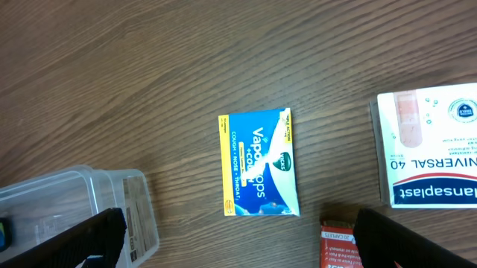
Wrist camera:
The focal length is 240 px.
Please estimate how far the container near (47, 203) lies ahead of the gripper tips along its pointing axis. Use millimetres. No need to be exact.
217 mm
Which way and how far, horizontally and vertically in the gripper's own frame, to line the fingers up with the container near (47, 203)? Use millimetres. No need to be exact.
293 mm left, then 182 mm down
